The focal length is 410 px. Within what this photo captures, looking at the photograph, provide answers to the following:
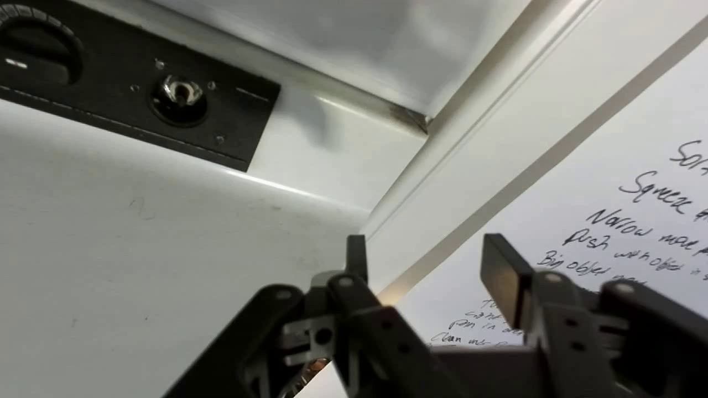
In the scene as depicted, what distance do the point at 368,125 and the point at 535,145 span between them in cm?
9.9

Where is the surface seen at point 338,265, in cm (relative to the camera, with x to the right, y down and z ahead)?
(-1.1, 3.5, 22.5)

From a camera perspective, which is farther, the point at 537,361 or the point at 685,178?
the point at 685,178

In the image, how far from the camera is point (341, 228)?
0.763 feet

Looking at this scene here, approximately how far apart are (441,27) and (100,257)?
177 millimetres

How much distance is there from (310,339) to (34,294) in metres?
0.124

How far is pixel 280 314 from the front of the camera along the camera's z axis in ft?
0.347

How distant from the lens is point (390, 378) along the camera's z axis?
78 mm

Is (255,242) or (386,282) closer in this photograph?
(255,242)

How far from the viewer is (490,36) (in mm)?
177

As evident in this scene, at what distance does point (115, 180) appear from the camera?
0.188m

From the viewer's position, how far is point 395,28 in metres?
0.172

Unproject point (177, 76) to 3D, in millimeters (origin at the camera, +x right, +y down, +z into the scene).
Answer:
(-75, -52, 170)

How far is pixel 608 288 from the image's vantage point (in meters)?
0.117

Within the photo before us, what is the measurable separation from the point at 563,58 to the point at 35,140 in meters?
0.239

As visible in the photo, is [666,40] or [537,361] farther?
[666,40]

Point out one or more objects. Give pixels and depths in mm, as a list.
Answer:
- switch (182, 91): 174 mm
- black panel (235, 132): 190 mm
- round knob (42, 52): 155 mm
- large handwritten paper sheet (636, 221): 267 mm

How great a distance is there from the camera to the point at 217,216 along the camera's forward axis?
204 millimetres
